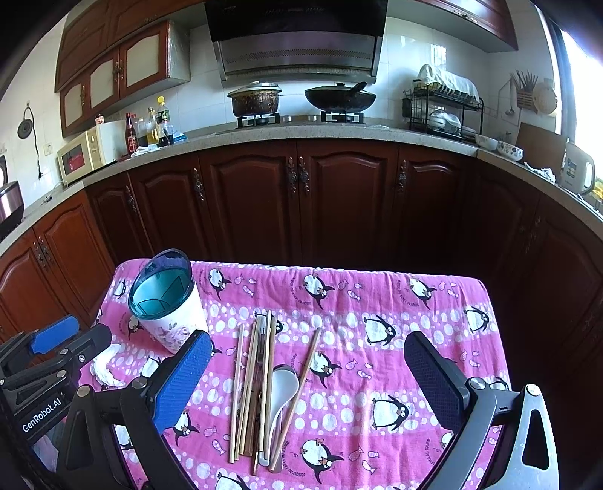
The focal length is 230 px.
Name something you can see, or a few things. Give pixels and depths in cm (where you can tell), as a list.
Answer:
- utensil holder [166, 302]
- white soup spoon [283, 385]: 29.7 cm
- pink penguin cloth [377, 339]: 35.9 cm
- chopsticks [264, 381]: 29.7 cm

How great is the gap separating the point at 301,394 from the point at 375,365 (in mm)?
120

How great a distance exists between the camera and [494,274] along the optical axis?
2.356ft

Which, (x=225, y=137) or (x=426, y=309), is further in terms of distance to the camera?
(x=225, y=137)

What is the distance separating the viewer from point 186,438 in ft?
0.742

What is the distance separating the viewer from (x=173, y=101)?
104.1 centimetres

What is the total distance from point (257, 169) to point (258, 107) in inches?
12.49

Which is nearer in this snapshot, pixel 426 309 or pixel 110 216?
pixel 426 309

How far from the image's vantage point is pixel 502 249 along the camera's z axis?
660mm

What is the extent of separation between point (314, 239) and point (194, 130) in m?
1.058

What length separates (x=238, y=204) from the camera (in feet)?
3.077

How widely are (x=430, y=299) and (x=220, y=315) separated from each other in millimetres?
389

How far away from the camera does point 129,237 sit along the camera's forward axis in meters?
1.012

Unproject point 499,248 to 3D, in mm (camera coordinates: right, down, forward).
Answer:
(776, -77, 677)

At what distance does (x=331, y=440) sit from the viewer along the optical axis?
9.23 inches

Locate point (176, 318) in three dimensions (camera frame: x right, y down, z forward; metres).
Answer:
(-0.180, 0.071, 0.287)

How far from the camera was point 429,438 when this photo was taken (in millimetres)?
214

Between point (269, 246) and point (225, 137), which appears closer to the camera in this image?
point (225, 137)
